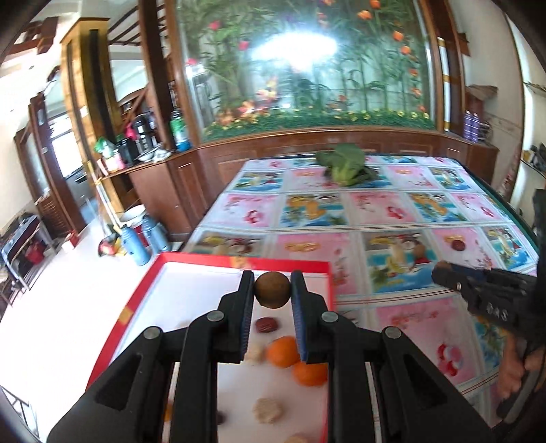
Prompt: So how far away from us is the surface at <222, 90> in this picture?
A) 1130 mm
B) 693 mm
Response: A

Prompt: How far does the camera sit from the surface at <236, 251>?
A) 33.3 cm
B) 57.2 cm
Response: A

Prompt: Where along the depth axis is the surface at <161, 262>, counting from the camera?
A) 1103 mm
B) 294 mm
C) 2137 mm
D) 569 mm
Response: B

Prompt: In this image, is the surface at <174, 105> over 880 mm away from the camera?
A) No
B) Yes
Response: B

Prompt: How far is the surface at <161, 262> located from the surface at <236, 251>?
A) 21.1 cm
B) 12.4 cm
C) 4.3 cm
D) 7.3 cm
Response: B

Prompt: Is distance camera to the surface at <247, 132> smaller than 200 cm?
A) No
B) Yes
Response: B

